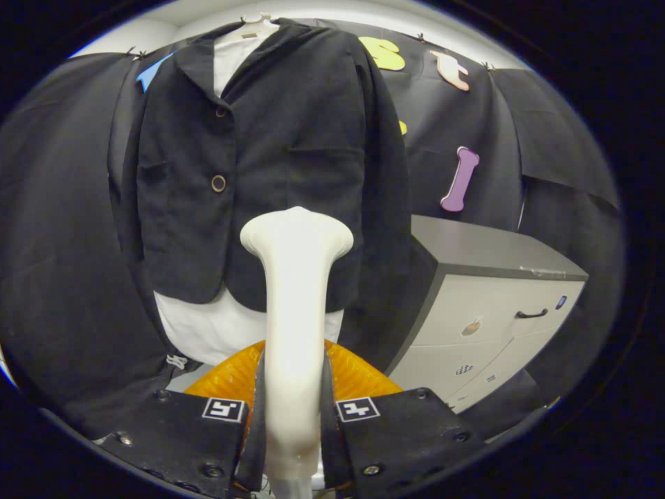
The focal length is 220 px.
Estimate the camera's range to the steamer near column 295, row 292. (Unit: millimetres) 128
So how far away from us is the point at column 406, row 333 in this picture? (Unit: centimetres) 31.3
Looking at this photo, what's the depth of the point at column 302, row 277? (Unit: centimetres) 13.4
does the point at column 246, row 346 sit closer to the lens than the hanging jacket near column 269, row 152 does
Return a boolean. false
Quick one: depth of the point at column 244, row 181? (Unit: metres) 0.257
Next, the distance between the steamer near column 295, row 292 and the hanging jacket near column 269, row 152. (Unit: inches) 8.6
